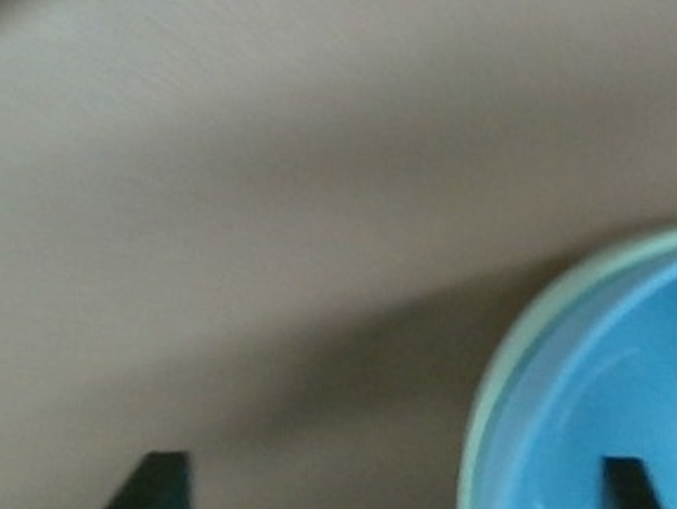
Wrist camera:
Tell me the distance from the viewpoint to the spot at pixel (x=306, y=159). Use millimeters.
approximately 253 millimeters
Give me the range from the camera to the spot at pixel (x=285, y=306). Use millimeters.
approximately 263 millimeters
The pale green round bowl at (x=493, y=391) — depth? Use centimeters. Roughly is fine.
approximately 25 centimeters
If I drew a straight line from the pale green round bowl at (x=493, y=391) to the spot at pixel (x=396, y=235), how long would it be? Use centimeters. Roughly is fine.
approximately 5 centimeters
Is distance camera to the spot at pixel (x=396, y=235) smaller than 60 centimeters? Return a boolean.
true
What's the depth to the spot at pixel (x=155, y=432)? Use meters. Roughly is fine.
approximately 0.27 meters
